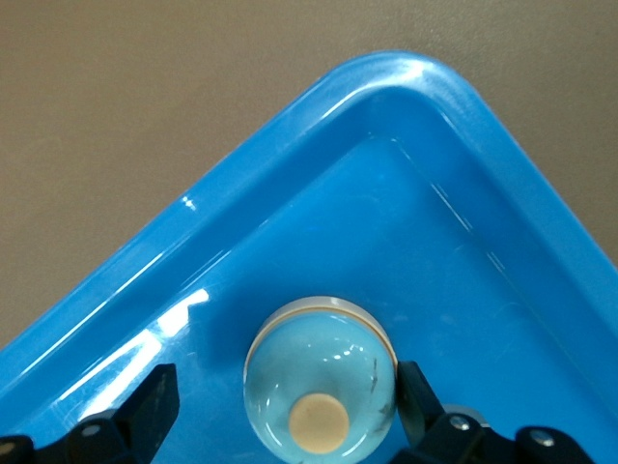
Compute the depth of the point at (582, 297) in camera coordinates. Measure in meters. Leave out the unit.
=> 0.133
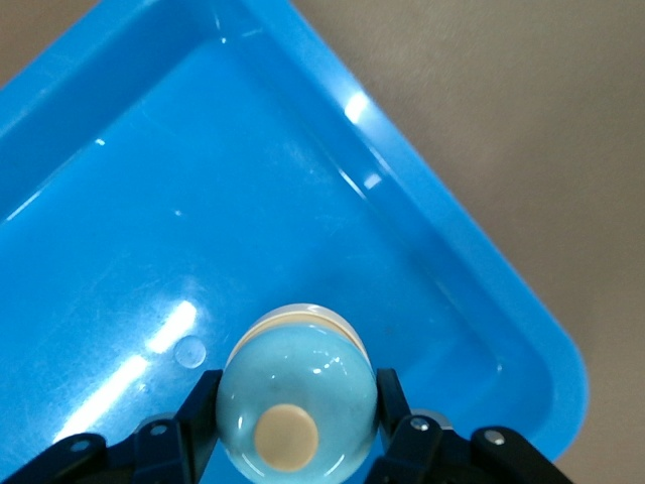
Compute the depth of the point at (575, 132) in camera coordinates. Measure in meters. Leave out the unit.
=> 0.189
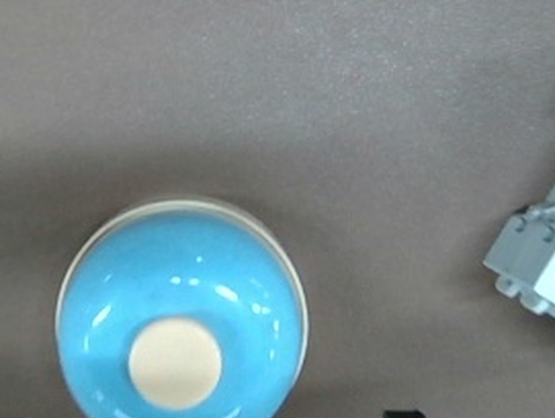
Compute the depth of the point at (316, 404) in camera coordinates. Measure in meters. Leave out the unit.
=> 0.217
